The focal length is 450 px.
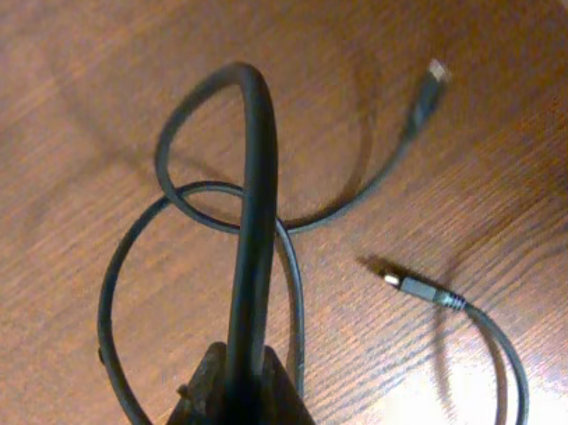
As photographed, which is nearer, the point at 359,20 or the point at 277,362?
the point at 277,362

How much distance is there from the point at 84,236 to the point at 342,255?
163mm

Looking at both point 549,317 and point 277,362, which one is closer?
point 277,362

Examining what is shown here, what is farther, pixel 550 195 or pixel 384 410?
pixel 550 195

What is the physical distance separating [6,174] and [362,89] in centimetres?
23.7

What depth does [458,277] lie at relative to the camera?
0.296 m

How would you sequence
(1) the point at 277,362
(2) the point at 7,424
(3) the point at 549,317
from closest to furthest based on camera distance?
(1) the point at 277,362 < (2) the point at 7,424 < (3) the point at 549,317

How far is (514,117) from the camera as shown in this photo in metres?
0.310

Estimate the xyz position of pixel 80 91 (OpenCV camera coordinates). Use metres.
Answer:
(-0.134, -0.080, 0.284)

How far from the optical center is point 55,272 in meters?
0.273

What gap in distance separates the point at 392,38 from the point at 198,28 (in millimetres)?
130

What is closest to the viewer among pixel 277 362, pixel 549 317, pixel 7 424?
pixel 277 362

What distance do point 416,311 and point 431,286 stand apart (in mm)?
19

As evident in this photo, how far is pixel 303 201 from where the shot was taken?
11.47 inches

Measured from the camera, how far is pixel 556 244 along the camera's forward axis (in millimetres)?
304

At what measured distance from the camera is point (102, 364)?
271 mm

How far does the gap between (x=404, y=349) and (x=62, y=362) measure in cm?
21.1

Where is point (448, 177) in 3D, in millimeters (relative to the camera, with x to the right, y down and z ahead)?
(106, -23, 302)

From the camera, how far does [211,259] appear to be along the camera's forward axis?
28.3cm

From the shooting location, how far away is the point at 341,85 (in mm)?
301

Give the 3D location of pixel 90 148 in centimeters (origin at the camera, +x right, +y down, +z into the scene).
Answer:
(-12.5, -4.1, 28.2)

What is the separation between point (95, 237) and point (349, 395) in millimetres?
185

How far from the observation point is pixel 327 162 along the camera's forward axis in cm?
29.5
